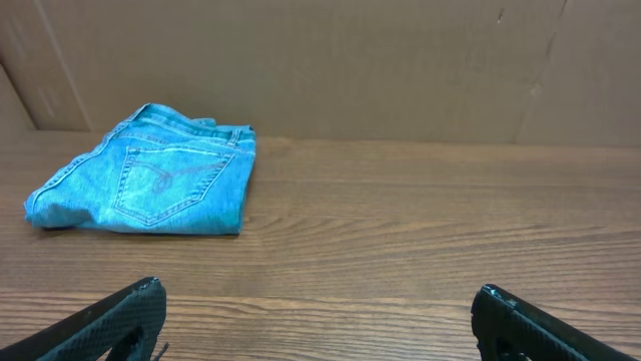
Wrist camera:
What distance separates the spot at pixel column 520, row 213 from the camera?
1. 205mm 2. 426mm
2
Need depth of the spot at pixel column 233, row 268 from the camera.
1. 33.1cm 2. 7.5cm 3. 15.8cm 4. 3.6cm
1
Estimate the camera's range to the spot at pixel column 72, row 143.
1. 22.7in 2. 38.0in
1
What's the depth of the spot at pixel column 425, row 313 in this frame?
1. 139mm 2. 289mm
2
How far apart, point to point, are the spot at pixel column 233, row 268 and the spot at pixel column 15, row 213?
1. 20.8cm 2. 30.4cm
2
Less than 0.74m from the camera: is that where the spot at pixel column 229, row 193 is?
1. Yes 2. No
1
